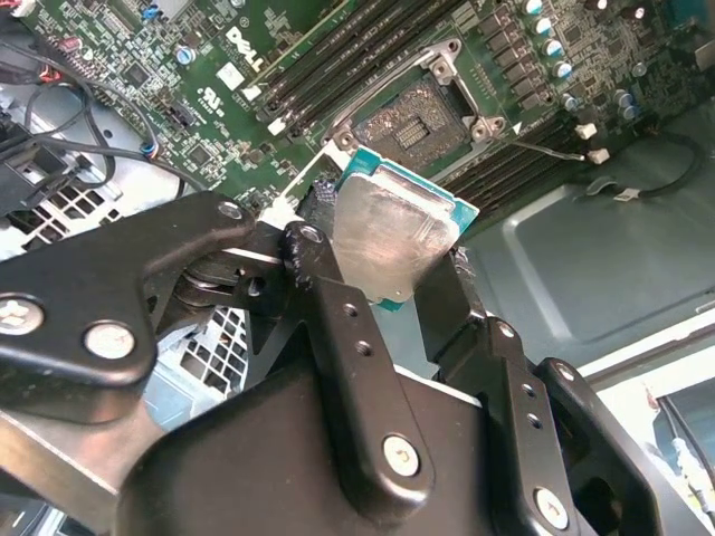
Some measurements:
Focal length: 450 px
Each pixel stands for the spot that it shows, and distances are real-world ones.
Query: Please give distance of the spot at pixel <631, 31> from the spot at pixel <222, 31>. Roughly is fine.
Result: Close to 23 cm.
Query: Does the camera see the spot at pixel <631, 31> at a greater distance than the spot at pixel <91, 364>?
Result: yes
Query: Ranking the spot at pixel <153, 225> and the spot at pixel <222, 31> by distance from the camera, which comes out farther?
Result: The spot at pixel <222, 31> is deeper.
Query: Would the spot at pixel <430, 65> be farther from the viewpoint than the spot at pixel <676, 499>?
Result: yes
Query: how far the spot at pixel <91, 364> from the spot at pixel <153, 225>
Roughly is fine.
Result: It's about 4 cm.
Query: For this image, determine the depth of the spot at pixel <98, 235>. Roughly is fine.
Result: About 8 cm from the camera.
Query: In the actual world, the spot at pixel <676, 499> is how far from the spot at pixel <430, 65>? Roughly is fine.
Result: Somewhere around 24 cm.
